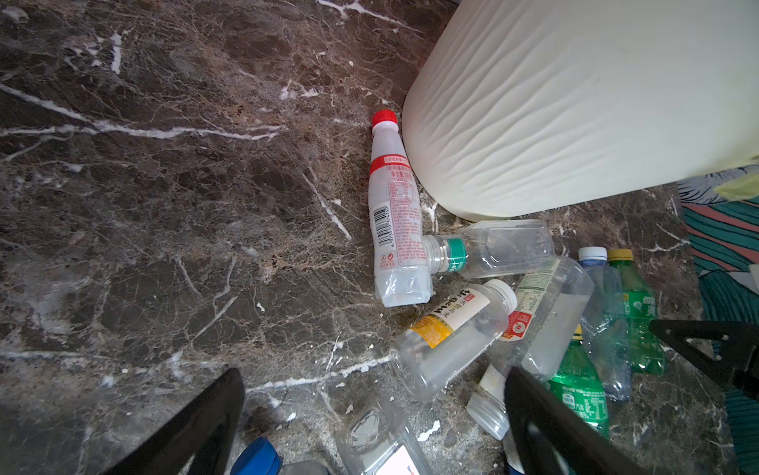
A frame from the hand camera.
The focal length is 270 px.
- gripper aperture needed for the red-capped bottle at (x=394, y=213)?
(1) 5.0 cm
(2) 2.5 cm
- (1) 5.0 cm
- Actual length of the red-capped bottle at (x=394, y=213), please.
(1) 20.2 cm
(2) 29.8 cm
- (1) 20.2 cm
